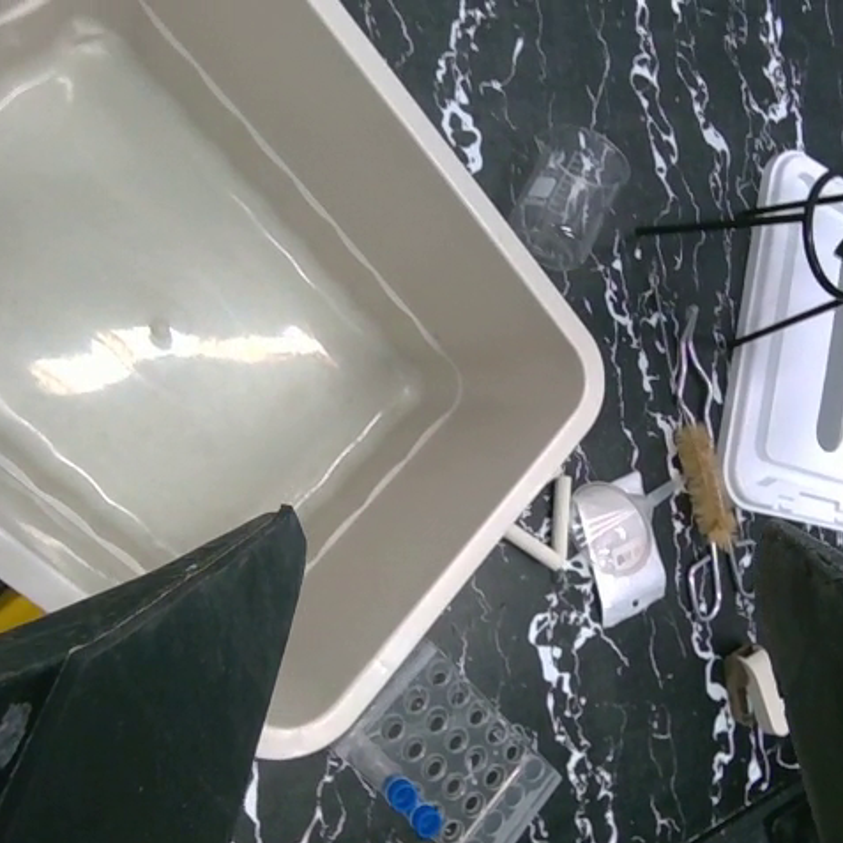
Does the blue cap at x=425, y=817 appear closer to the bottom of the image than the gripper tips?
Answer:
Yes
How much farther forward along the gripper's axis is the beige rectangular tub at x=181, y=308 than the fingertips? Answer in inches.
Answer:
Approximately 8.1 inches
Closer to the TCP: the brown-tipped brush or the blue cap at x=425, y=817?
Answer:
The blue cap
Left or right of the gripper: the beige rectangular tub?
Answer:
Left
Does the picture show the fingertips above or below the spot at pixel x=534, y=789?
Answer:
Above
